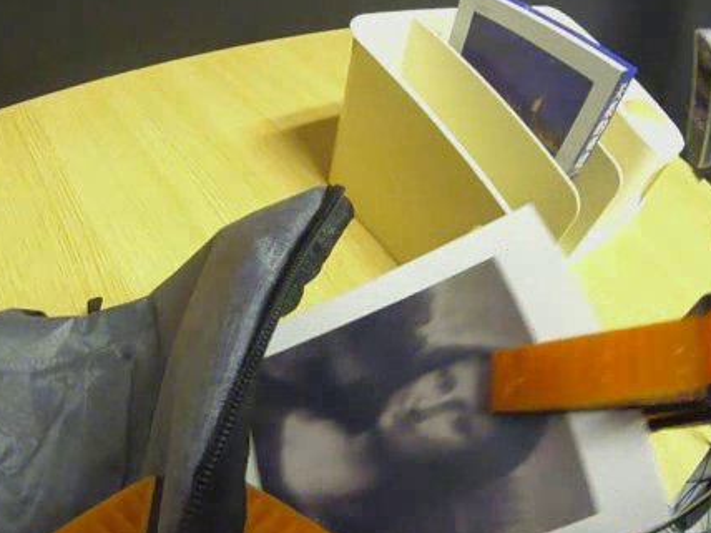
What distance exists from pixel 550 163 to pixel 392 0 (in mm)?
472

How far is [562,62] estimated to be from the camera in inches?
15.16

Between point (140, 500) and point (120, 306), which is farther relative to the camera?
point (120, 306)

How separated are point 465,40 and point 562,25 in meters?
0.103

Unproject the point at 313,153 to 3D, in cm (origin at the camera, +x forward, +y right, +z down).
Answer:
(56.8, -4.2, -13.9)

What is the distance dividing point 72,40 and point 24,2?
87mm

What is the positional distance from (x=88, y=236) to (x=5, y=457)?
24.1 cm

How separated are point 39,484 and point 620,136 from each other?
1.927 ft

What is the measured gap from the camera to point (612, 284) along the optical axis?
1.819ft

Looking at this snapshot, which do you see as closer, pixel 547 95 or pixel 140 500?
pixel 140 500

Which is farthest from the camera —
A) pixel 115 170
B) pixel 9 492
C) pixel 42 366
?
pixel 115 170

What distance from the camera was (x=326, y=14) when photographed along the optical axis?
2.258 feet

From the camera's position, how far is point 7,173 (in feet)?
1.471

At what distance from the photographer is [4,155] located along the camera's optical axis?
1.517ft

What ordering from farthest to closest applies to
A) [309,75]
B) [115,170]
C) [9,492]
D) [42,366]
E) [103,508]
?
[309,75] > [115,170] > [42,366] > [9,492] > [103,508]

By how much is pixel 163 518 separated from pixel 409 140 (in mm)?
367

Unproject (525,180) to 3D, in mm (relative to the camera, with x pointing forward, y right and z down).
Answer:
(435, 149, -81)

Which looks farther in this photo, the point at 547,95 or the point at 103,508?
the point at 547,95

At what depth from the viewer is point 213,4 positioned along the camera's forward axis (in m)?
0.584

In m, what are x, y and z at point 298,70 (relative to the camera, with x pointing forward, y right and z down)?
(0.675, -0.063, -0.300)

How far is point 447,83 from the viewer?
461 millimetres

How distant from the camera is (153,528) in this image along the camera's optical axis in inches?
4.10

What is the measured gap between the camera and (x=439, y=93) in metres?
0.475
